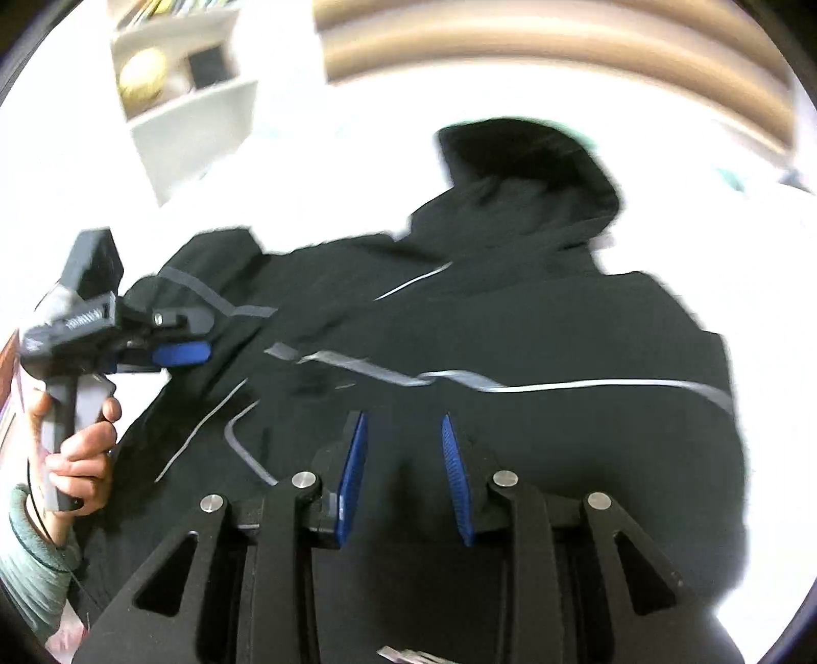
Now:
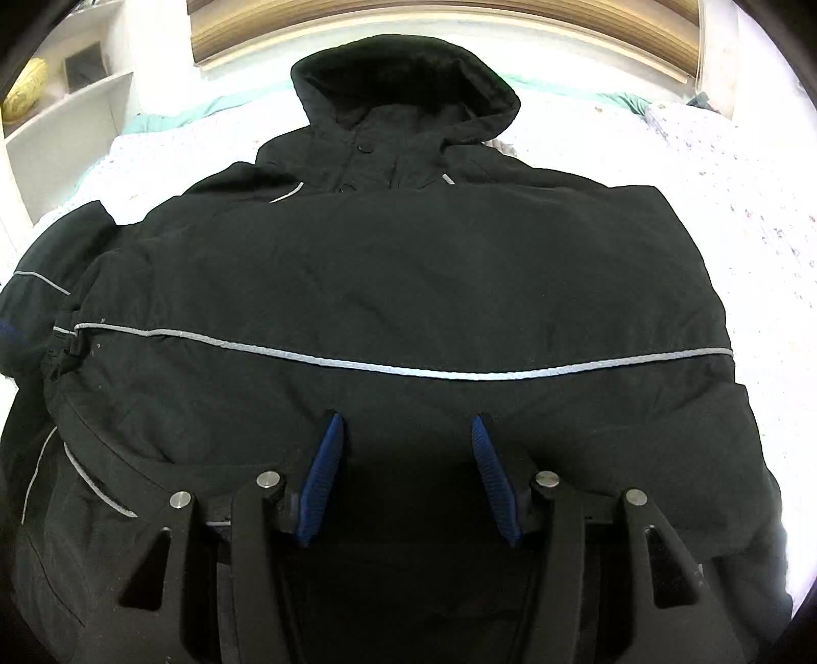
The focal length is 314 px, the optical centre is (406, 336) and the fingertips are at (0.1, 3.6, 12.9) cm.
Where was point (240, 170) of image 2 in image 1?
[385, 240]
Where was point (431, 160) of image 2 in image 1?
[545, 254]
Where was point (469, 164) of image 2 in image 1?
[575, 260]
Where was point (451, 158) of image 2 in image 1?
[561, 253]
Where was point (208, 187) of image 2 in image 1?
[355, 244]
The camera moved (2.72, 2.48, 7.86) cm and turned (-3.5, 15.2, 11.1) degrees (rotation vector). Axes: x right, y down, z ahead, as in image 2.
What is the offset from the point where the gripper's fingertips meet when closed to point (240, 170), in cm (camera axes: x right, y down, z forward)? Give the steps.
Match in image 1: (385, 240)
Lens distortion: too large to triangulate
Depth ≈ 20.8 cm
Right of the camera ≈ -13.9 cm
Down from the camera ≈ -13.8 cm
Offset = (right, down, depth) - fingertips = (-13.9, -13.8, 20.8) - (0.1, 3.6, 12.9) = (-14.0, -17.4, 7.9) cm
Between the fingers? no
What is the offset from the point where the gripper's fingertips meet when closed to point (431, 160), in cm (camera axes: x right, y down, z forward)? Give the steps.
Match in image 1: (545, 254)
Lens distortion: too large to triangulate
Depth ≈ 23.2 cm
Right of the camera ≈ 2.1 cm
Down from the camera ≈ -14.7 cm
Offset = (right, down, depth) - fingertips = (2.1, -14.7, 23.2) - (0.1, 3.6, 12.9) = (2.0, -18.3, 10.3) cm
Between the fingers? no
